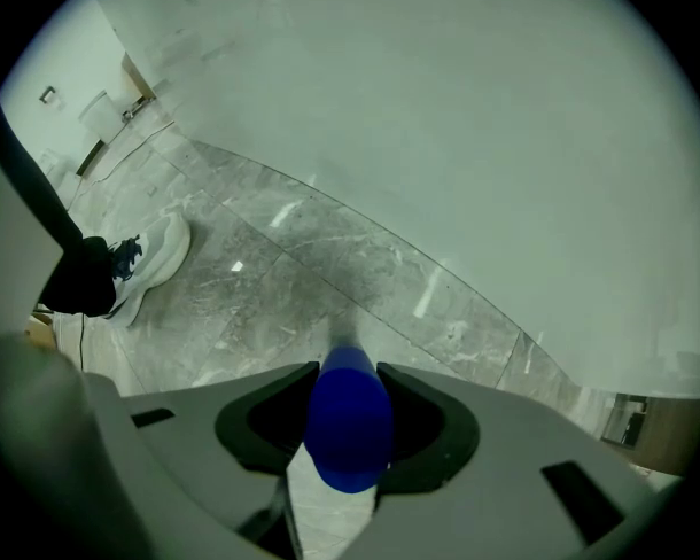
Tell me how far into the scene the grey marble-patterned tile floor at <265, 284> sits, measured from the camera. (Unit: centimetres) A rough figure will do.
23
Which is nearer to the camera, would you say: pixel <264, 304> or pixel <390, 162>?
pixel <390, 162>
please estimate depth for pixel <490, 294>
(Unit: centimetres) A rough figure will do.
21
